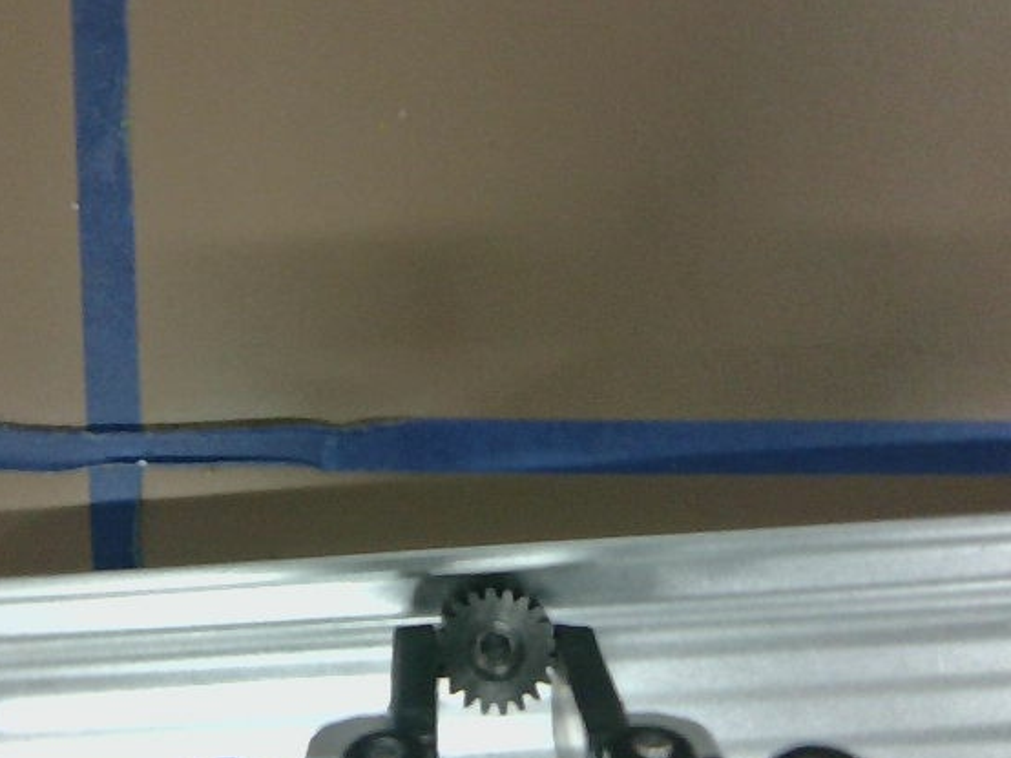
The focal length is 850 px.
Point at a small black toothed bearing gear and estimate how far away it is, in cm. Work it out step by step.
Pixel: (493, 632)
Edges: (496, 590), (496, 707)
Size in pixels = 707 - 590 = 117 px
Real size ≈ 2.0 cm
Depth = focal length × real size / size in pixels = 850 × 2.0 / 117 = 14.5 cm
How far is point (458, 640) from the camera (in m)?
0.15
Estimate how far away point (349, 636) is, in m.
0.16
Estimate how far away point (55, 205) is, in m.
0.15
